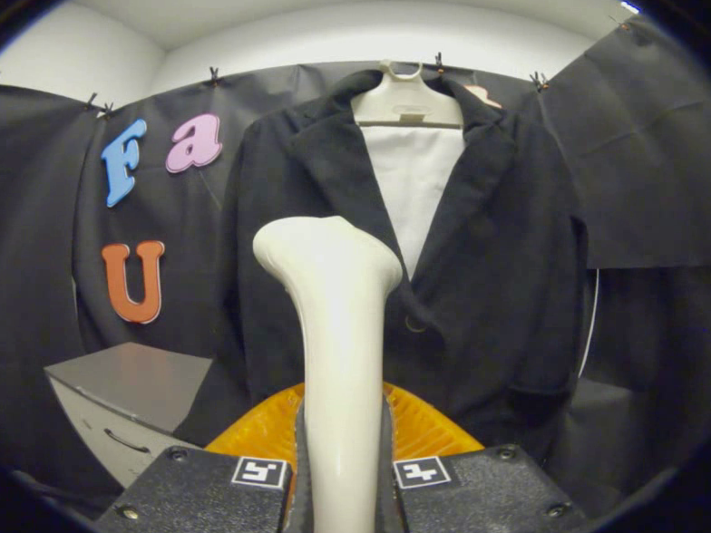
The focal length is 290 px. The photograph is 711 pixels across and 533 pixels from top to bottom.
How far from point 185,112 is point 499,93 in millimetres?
1076

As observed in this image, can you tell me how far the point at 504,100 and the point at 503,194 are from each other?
2.617 feet

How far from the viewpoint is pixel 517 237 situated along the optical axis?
264 mm

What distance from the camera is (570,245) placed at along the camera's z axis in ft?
0.840

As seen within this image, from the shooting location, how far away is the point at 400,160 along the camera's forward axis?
0.290 metres

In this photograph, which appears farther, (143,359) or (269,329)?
(143,359)

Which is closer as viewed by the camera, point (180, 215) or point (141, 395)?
point (141, 395)

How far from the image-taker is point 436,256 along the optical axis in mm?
260

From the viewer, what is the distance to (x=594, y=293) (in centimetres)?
62.0

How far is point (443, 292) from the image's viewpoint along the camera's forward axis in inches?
10.24

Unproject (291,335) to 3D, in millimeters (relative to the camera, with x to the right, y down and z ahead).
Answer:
(-59, 74, 262)

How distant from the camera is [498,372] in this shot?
0.242 meters

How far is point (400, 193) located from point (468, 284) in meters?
0.122

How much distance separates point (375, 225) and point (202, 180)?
71.0cm

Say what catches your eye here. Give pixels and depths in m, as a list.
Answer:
- steamer [336,371]: 0.105 m

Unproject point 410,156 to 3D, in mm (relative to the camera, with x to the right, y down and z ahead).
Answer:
(59, -135, 290)

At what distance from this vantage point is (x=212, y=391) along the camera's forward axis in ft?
1.027

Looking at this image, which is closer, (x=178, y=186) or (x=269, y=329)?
(x=269, y=329)
